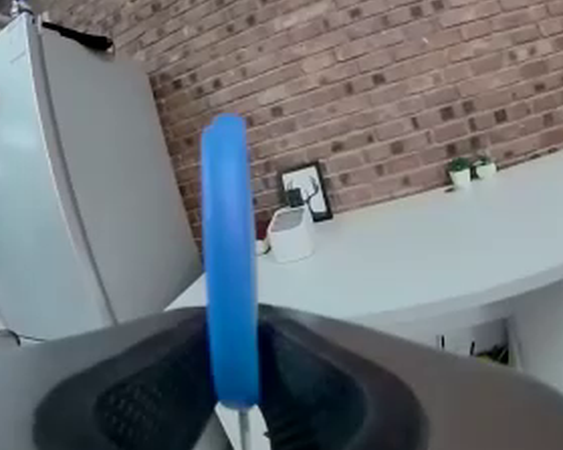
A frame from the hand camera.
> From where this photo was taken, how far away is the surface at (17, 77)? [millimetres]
That's 514mm.
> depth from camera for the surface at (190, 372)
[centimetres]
About 9.3cm.
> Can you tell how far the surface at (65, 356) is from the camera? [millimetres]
65mm.
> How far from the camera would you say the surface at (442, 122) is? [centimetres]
Maybe 93.5cm.
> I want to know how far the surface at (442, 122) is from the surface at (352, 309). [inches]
It comes to 29.6in.
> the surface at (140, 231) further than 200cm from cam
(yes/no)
no
